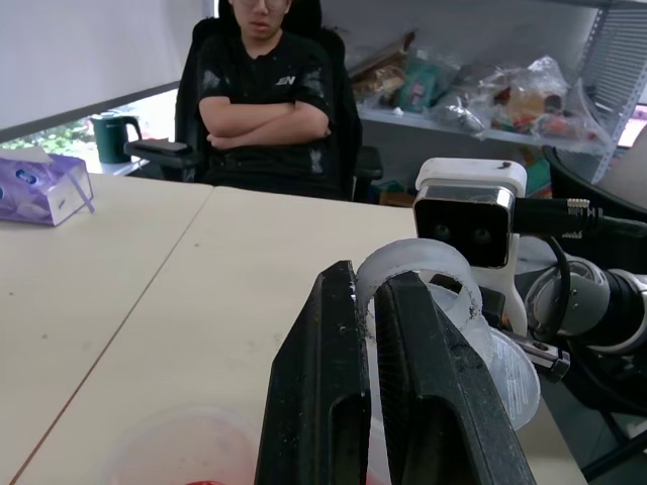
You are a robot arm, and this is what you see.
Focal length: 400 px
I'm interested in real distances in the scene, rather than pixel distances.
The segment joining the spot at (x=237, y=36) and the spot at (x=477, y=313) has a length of 1214 millimeters.
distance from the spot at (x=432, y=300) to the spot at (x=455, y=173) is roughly 115 millimeters
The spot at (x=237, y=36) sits 1119 millimeters from the camera.
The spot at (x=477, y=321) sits 106 millimeters from the camera.
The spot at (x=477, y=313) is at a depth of 104 millimeters.
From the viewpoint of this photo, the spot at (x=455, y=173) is 177 millimeters away.
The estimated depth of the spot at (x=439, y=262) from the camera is 92 millimeters.
